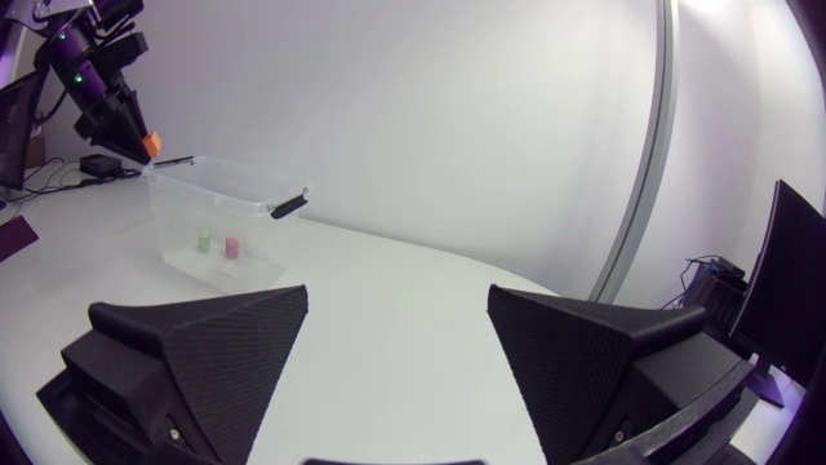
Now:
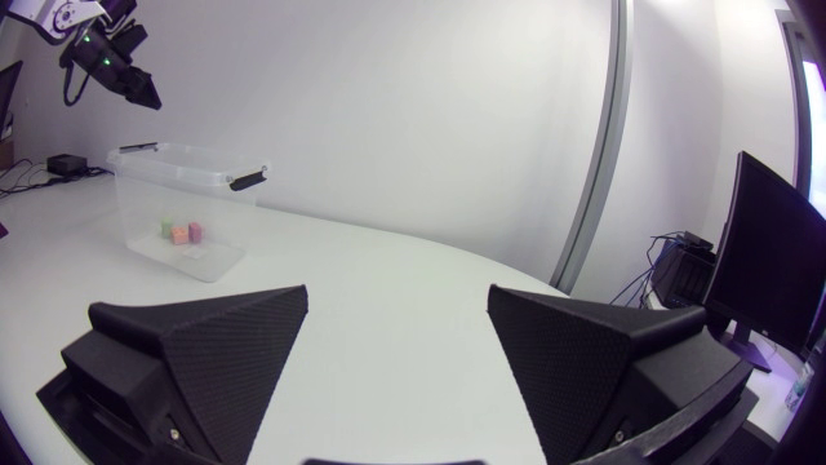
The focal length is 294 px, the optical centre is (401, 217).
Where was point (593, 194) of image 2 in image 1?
[634, 220]
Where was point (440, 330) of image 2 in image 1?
[475, 359]
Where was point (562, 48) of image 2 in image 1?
[607, 62]
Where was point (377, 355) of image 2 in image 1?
[412, 385]
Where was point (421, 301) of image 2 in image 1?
[458, 327]
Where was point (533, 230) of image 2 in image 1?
[572, 250]
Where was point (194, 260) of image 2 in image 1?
[232, 277]
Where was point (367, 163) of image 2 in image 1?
[409, 178]
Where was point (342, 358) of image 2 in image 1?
[378, 387]
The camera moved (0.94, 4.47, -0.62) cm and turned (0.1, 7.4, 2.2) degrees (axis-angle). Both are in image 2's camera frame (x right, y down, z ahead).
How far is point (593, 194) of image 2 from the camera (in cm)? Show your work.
Same point in image 1: (634, 220)
Lens distortion: too large to triangulate
Depth ≈ 61.8 cm
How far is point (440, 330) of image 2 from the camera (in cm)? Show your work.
Same point in image 1: (475, 359)
Lens distortion: too large to triangulate
Depth ≈ 42.6 cm
